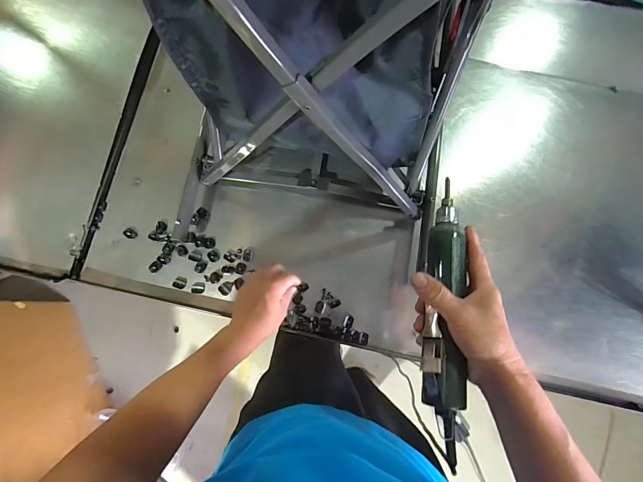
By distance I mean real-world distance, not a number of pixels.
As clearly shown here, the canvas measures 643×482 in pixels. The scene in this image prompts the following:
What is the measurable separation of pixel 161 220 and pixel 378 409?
829 millimetres

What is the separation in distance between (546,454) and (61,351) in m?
1.300

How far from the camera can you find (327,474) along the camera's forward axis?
10.24 inches

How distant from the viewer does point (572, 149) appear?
2.142 ft

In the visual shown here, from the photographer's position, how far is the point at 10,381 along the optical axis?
34.94 inches

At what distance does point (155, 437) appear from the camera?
33.8 cm

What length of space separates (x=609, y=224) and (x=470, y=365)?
1.672 ft

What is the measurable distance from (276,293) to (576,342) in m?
0.509

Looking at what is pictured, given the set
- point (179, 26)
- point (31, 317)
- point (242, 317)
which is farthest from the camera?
point (31, 317)

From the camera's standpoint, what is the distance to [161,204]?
0.615 meters

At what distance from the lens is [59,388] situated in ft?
3.287

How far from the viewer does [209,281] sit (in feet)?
1.891

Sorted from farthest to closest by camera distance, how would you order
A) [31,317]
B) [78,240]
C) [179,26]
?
[31,317] > [78,240] > [179,26]

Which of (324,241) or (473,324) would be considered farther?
(324,241)

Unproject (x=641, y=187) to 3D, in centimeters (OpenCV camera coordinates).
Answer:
(59.1, -9.9, 65.2)

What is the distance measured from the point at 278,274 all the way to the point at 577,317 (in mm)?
503

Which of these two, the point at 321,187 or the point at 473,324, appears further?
the point at 321,187

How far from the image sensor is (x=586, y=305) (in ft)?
1.940

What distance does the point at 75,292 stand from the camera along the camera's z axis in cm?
131.3

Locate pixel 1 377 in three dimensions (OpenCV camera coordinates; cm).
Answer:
(-79.2, 33.8, 87.1)

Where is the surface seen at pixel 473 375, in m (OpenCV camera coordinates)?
(0.141, 0.124, 0.326)

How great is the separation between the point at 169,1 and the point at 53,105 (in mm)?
746
